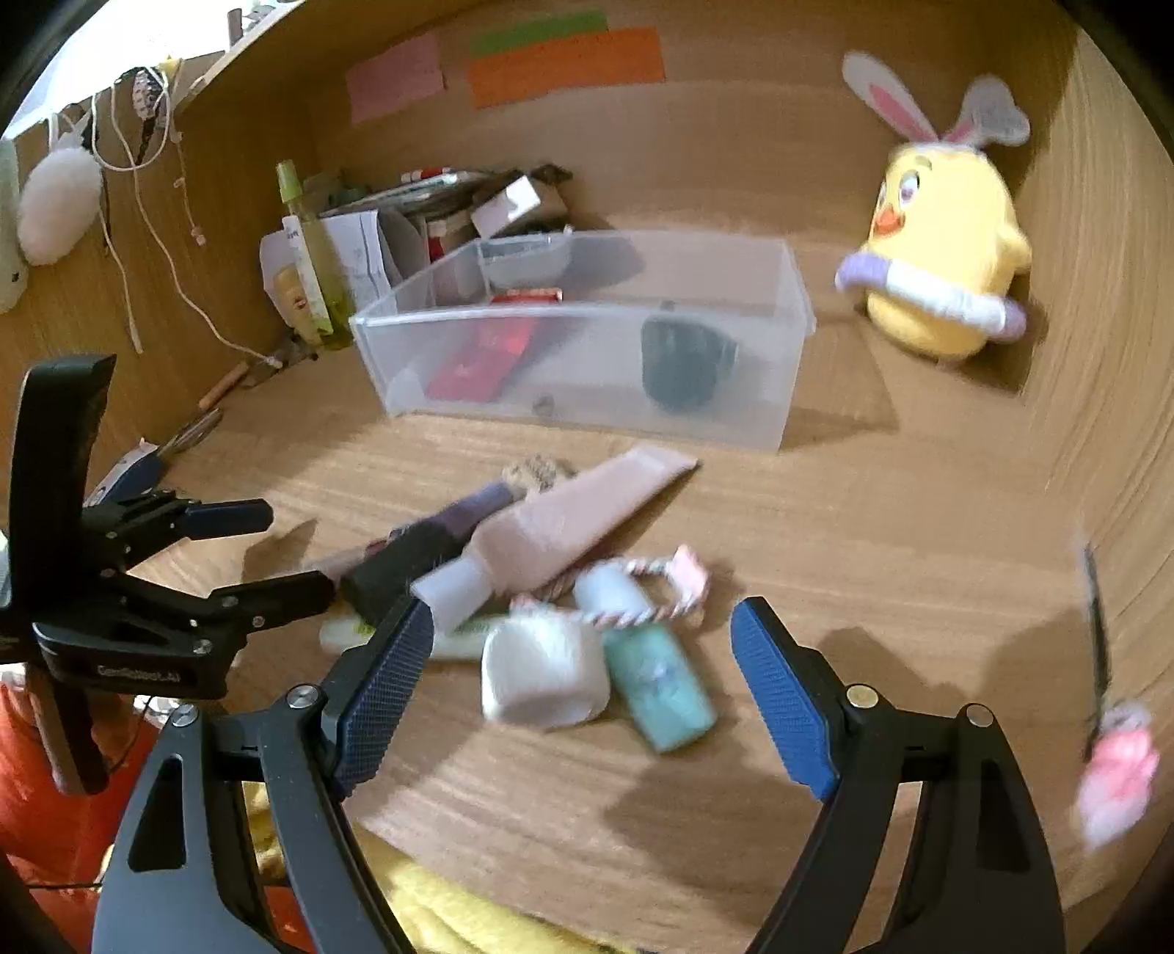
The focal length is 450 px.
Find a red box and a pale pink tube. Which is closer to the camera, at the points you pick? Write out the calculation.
Red box: at (483, 359), depth ≈ 24.0 cm
Pale pink tube: at (580, 514), depth ≈ 18.8 cm
Comparison: 18.8 < 24.0
Closer to the camera: pale pink tube
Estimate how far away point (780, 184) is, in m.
0.325
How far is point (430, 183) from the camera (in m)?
0.339
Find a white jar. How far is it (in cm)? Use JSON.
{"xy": [543, 674], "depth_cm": 11.5}
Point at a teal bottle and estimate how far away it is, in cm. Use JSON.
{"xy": [665, 685], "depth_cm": 13.1}
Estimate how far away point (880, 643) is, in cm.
13.8
